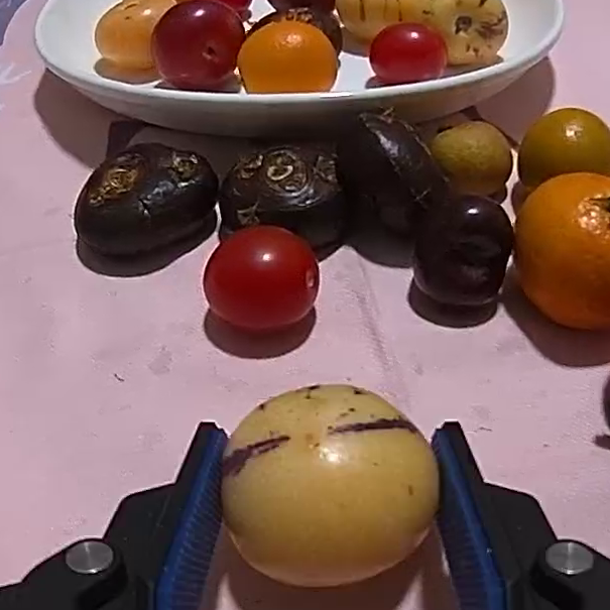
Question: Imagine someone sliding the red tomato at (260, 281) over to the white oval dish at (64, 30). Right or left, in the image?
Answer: left

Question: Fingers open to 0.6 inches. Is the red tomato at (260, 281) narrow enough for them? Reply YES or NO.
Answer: NO

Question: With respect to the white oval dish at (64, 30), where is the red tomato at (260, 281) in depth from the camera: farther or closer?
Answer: closer

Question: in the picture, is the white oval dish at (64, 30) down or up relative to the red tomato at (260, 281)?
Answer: up

